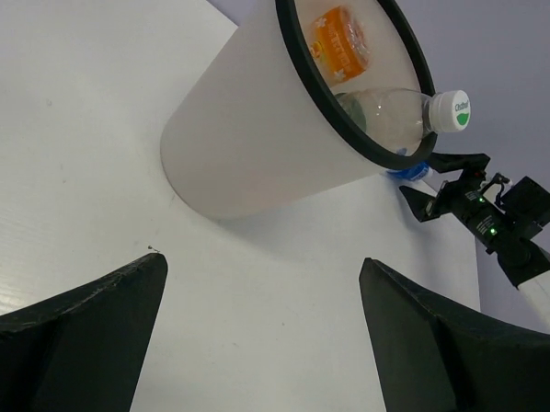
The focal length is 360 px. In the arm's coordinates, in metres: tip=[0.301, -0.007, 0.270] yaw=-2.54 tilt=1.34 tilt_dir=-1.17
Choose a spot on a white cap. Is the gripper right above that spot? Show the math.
White cap: pixel (448, 106)
Where the gripper would land: (91, 321)
Error right in the image ≈ 0.159 m
Error up in the image ≈ 0.150 m
Image right, in the arm's axes = (cos(yaw), sin(yaw)) = (cos(-2.54), sin(-2.54)) = (-0.824, -0.566)
Image up, in the arm's axes = (-sin(yaw), cos(yaw)) = (0.566, -0.824)
Move = error right · image right + error up · image up = 0.159 · (-0.824, -0.566) + 0.150 · (0.566, -0.824) = (-0.046, -0.214) m
Goal = tip + move = (0.301, -0.007) + (-0.046, -0.214) = (0.255, -0.221) m
Distance to move = √((-0.046)² + (-0.214)²) = 0.219 m
Lined up (within 0.02 m)? 0.219 ≥ 0.02, so no
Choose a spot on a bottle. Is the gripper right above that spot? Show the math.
Bottle: pixel (397, 117)
Where the gripper would land: (91, 321)
Error right in the image ≈ 0.150 m
Error up in the image ≈ 0.159 m
Image right, in the arm's axes = (cos(yaw), sin(yaw)) = (cos(-2.54), sin(-2.54)) = (-0.824, -0.566)
Image up, in the arm's axes = (-sin(yaw), cos(yaw)) = (0.566, -0.824)
Move = error right · image right + error up · image up = 0.150 · (-0.824, -0.566) + 0.159 · (0.566, -0.824) = (-0.034, -0.216) m
Goal = tip + move = (0.301, -0.007) + (-0.034, -0.216) = (0.267, -0.223) m
Distance to move = √((-0.034)² + (-0.216)²) = 0.219 m
Lined up (within 0.02 m)? 0.219 ≥ 0.02, so no
